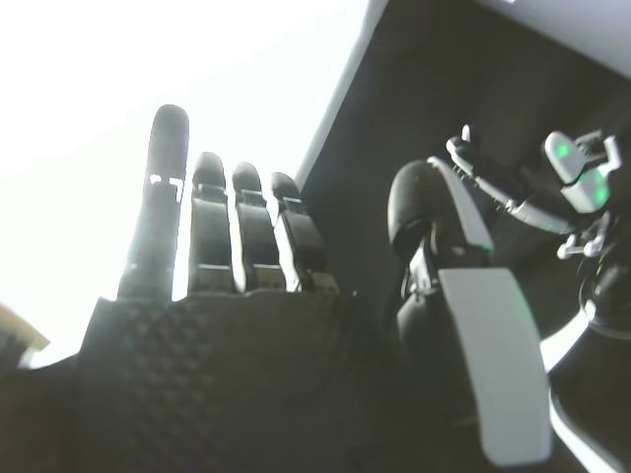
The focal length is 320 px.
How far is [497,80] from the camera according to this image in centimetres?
63.2

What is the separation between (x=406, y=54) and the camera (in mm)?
630

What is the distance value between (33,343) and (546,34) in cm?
92.1

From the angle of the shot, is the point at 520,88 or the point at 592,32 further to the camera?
the point at 520,88

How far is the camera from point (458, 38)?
2.021 feet

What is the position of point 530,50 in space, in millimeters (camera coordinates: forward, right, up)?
(605, 434, 413)

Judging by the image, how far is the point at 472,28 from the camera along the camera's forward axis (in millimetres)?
608

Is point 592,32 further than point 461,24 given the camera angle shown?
No

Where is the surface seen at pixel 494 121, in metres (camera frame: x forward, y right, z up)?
(0.659, 0.382, 0.285)

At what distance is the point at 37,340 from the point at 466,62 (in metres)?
0.818

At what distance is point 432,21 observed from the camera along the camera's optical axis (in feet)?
1.993

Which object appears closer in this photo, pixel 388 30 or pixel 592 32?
pixel 592 32

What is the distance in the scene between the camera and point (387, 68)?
0.641m

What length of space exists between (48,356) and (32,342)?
2.0 centimetres

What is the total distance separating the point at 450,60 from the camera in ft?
2.062

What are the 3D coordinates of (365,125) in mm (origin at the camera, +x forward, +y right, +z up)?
(678, 104, 278)

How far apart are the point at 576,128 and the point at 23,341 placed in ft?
3.094

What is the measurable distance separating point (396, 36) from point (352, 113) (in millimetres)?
170

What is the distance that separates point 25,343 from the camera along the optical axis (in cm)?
26.5

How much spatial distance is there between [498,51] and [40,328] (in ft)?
2.835

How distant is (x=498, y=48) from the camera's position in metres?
0.615
